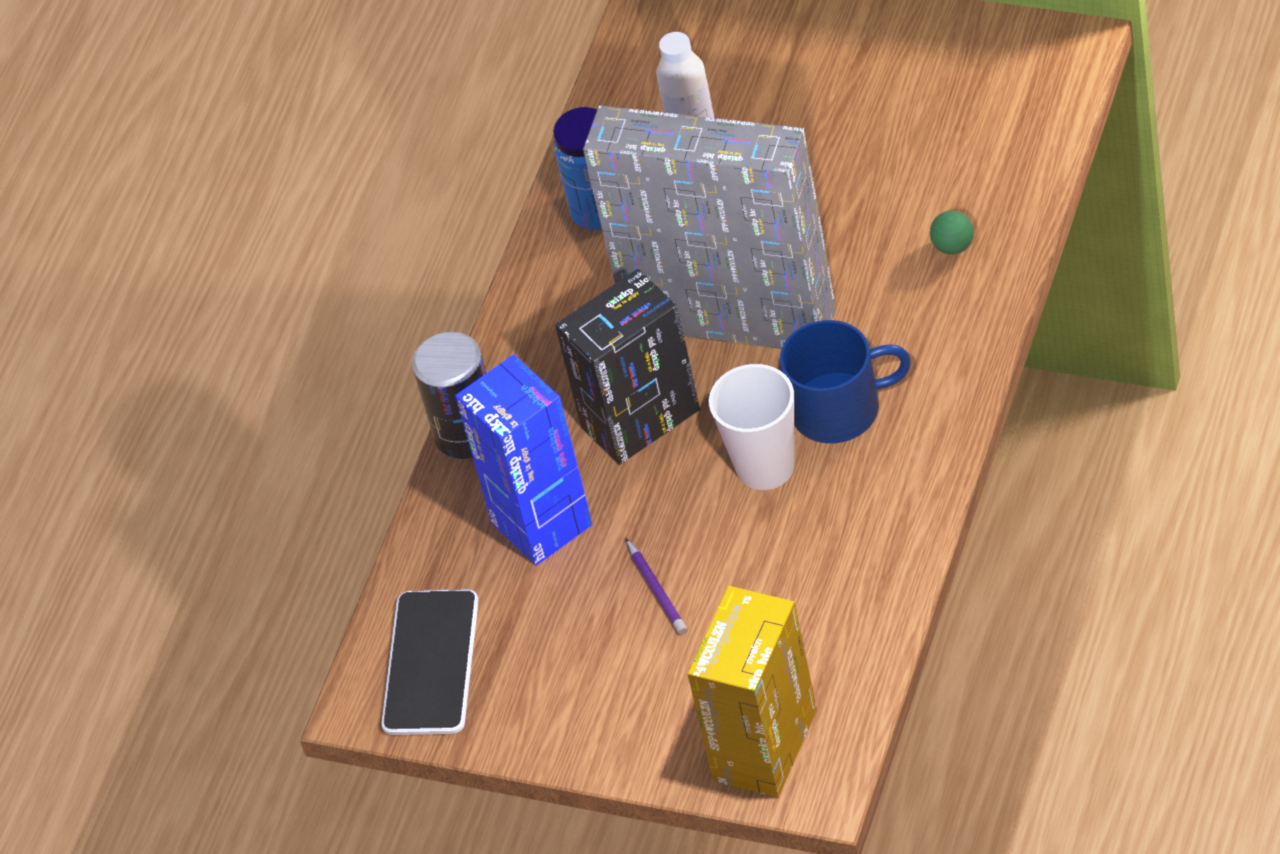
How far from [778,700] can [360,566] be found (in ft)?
3.759

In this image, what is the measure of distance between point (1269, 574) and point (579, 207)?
0.911 meters

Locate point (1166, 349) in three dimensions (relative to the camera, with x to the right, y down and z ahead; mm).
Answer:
(575, -85, 5272)

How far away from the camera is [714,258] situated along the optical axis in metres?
4.577

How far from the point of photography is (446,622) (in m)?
4.512

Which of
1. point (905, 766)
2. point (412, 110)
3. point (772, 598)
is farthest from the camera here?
point (412, 110)

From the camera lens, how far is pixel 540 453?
4.445 meters

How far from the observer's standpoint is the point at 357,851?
16.767ft

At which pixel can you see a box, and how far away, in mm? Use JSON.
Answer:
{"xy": [628, 366], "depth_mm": 4519}

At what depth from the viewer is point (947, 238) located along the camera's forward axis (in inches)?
184.06

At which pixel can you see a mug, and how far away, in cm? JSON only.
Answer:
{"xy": [835, 379], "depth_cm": 462.7}

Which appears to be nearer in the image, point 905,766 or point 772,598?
point 772,598

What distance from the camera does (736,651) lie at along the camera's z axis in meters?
4.242

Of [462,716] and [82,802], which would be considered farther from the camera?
[82,802]

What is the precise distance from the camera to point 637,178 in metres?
4.511

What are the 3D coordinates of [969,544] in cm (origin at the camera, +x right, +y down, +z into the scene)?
(35.7, 12.7, 524.0)

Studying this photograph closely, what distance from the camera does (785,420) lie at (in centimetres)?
448.6

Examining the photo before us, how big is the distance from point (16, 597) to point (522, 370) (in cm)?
114.2

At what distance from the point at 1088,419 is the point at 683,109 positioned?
2.493 ft
